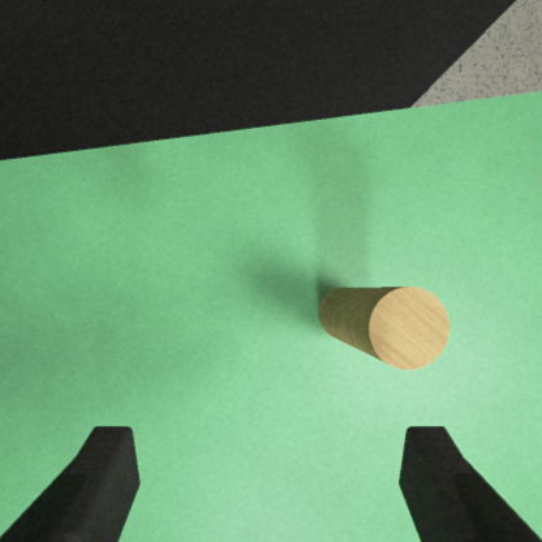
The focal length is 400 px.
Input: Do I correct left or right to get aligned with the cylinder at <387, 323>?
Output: The cylinder at <387, 323>? right.
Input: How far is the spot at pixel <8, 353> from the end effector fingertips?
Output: 0.165 m, roughly.
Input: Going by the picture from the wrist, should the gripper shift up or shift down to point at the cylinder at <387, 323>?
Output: Go up.
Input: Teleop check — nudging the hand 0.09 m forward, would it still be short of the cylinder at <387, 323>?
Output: No.
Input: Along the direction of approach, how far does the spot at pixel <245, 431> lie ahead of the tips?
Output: About 0.093 m along the axis.
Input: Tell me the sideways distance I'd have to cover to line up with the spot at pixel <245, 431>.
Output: Best guess: 0.013 m left.
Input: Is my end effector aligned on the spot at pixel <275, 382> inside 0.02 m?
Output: No.
